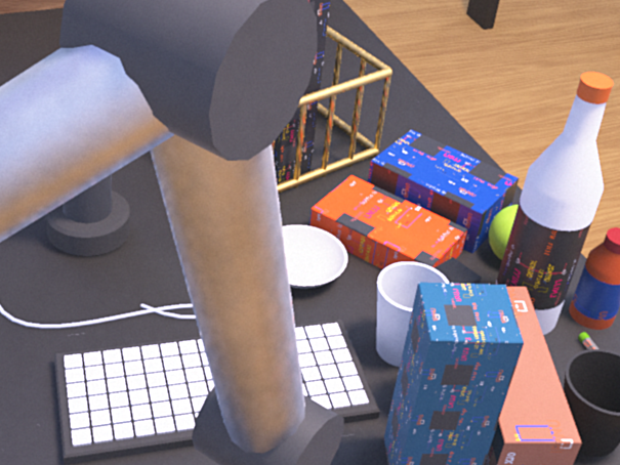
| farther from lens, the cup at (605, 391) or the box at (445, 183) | the box |
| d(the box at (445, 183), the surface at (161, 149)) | 29in |
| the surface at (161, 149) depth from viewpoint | 19in |
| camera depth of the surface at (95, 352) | 38in |
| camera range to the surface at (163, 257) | 44in |
